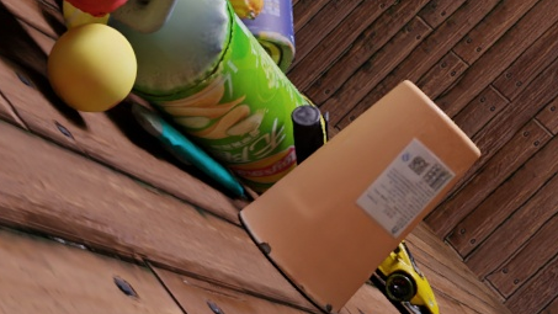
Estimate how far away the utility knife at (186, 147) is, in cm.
63.8
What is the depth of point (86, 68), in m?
0.49
